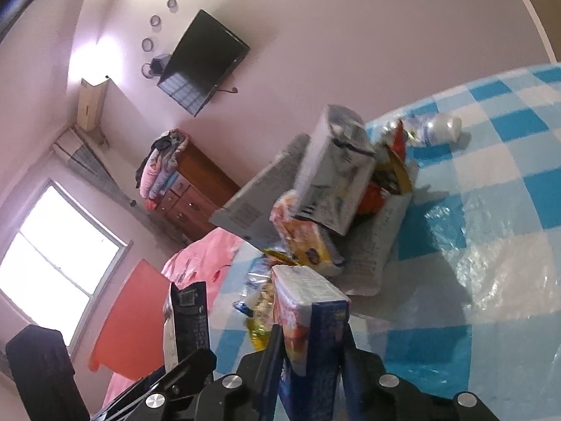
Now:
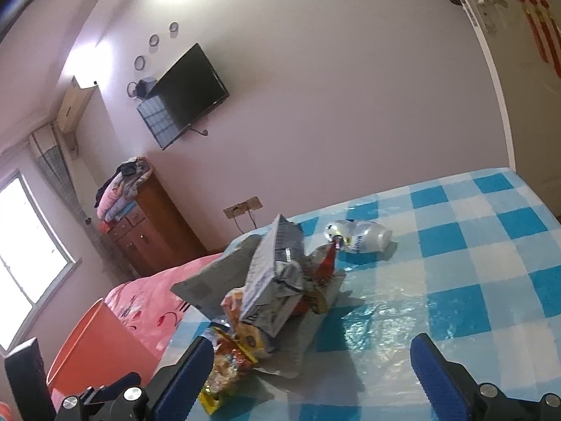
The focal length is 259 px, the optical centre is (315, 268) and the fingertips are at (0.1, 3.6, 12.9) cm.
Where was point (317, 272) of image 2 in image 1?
[387, 154]
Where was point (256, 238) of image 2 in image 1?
[304, 138]
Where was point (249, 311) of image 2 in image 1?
[305, 200]
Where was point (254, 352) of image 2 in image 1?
[318, 269]
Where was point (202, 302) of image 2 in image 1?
[250, 231]
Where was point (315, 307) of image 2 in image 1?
[394, 185]
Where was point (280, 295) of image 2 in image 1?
[345, 168]
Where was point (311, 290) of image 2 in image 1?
[385, 161]
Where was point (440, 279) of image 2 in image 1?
[531, 161]
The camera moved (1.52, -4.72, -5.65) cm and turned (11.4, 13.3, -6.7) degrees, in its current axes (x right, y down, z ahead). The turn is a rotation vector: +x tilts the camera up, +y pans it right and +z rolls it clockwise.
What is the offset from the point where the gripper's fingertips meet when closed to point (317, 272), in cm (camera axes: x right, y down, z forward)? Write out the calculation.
In image 1: (387, 154)
Lens distortion: too large to triangulate
Estimated depth ≈ 26.9 cm
Right of the camera = (x - centre x) · depth / focal length = (317 - 315) · 26.9 / 259 = 0.2 cm
Down from the camera = (y - centre y) · depth / focal length = (272 - 268) · 26.9 / 259 = 0.4 cm
Offset = (right, down, depth) - fingertips = (0.2, 0.4, 26.9) - (0.1, 3.6, 12.9) = (0.1, -3.2, 14.0) cm
Between the fingers? no
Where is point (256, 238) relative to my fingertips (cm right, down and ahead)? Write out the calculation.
In image 1: (304, 138)
Lens distortion: too large to triangulate
Estimated depth ≈ 30.8 cm
Right of the camera ≈ -7.1 cm
Down from the camera ≈ -3.7 cm
Offset = (right, down, depth) - fingertips = (-7.1, -3.7, 30.8) - (0.1, 3.6, 12.9) = (-7.2, -7.3, 17.9) cm
Between the fingers? no
